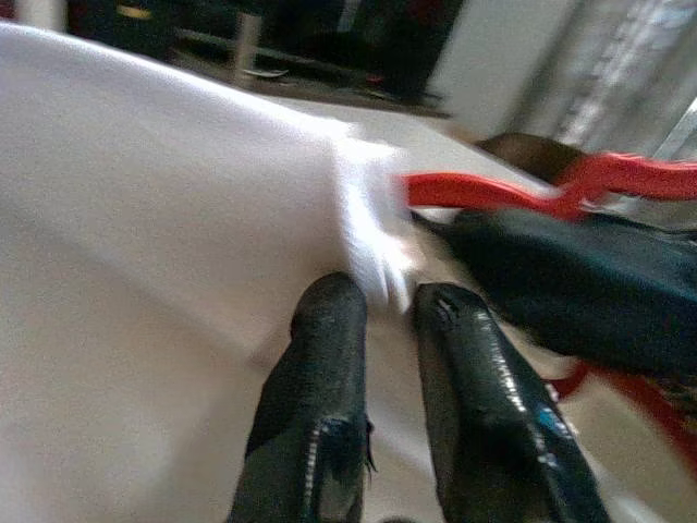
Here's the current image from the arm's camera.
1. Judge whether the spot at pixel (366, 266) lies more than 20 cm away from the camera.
No
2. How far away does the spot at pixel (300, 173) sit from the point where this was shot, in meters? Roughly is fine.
0.09 m
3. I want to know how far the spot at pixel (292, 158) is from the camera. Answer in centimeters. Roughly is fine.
9 cm
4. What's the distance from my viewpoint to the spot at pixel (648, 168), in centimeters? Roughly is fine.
12 cm
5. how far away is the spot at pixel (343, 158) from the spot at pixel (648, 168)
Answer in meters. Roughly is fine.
0.09 m
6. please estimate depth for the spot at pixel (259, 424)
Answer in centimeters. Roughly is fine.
6 cm
